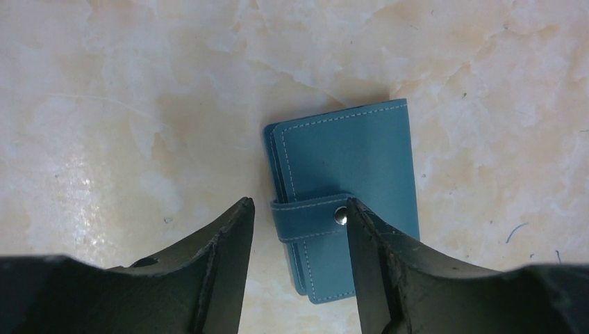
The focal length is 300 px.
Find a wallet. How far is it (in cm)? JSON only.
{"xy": [340, 158], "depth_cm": 15.4}
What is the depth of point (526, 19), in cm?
17.9
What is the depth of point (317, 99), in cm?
16.3
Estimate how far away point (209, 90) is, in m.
0.15
